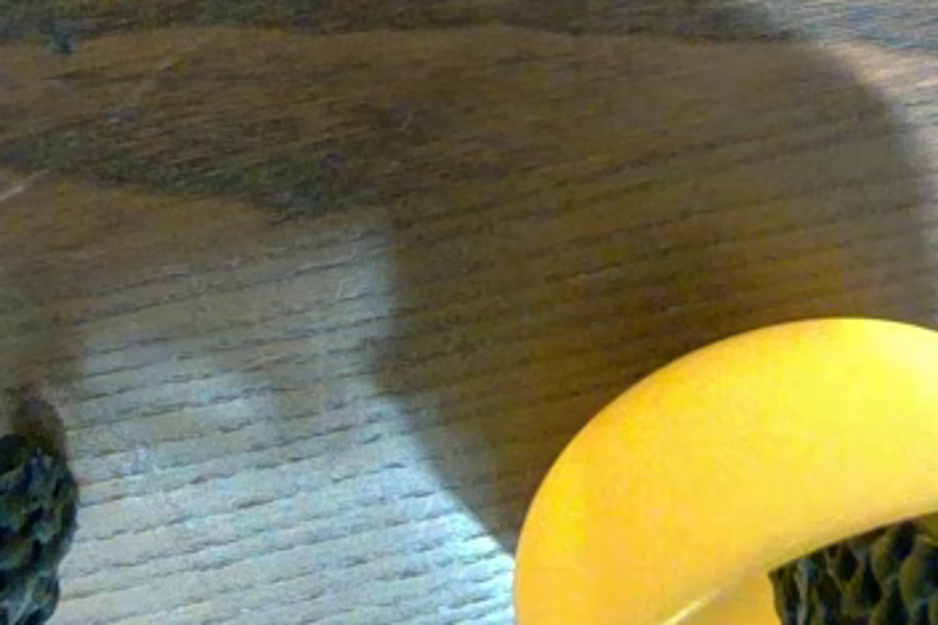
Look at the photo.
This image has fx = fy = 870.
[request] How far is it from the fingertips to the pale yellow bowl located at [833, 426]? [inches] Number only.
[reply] 1.7
